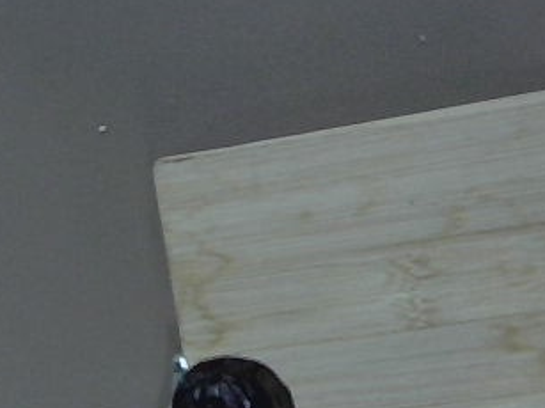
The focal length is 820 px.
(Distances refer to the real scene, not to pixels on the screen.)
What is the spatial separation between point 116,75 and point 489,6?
12.6 centimetres

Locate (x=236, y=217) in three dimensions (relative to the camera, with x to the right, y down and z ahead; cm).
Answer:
(-1.1, 0.4, 25.9)

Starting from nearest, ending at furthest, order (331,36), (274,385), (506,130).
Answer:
(274,385) < (506,130) < (331,36)

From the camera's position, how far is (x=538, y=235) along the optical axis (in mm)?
250

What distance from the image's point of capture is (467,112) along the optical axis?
25.2cm

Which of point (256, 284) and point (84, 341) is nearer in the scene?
point (256, 284)

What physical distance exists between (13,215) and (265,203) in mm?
92

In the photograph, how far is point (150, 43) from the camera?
277 millimetres

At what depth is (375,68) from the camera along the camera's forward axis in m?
0.27

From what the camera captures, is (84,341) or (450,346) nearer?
(450,346)

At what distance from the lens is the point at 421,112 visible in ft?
0.83

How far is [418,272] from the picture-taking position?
0.831 feet

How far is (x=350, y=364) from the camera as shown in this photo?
255mm

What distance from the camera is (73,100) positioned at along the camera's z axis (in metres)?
0.28

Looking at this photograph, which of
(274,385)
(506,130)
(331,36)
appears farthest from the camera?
(331,36)

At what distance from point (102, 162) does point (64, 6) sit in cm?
5.7

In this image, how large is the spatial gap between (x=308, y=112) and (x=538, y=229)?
0.262 feet

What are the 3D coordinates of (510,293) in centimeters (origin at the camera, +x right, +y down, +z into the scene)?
(7.0, 2.6, 25.1)

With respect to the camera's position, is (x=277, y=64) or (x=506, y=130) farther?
(x=277, y=64)

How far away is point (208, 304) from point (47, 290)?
0.06 meters

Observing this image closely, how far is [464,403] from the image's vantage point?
25.3cm

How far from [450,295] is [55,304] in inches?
5.17

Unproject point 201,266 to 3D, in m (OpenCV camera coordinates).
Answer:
(-0.022, 0.020, 0.260)
